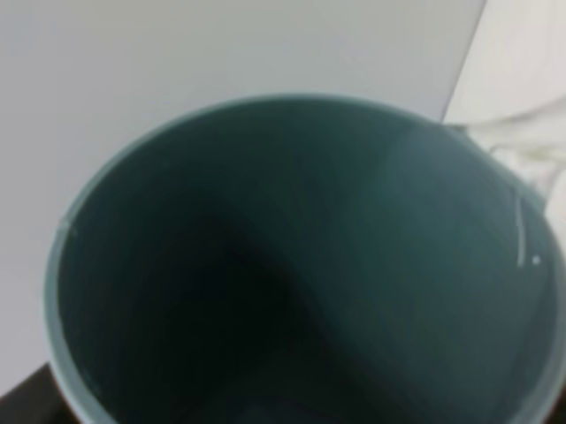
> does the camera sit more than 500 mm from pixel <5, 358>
No.
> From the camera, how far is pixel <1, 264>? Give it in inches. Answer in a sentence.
The distance between the lens and pixel <1, 264> is 11.8 in.
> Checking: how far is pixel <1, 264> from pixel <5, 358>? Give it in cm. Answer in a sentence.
From pixel <1, 264> to pixel <5, 358> it is 5.1 cm.
